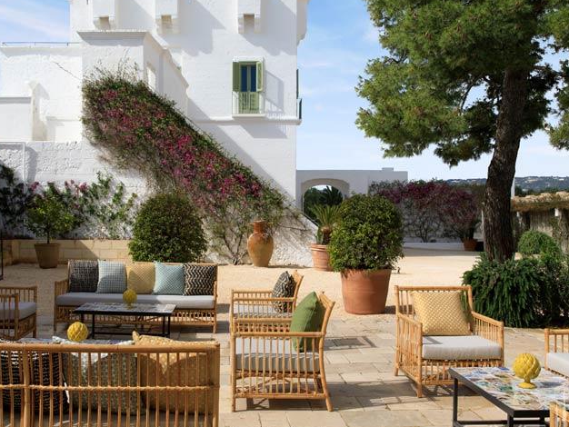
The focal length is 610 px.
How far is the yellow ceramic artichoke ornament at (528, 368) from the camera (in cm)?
366.4
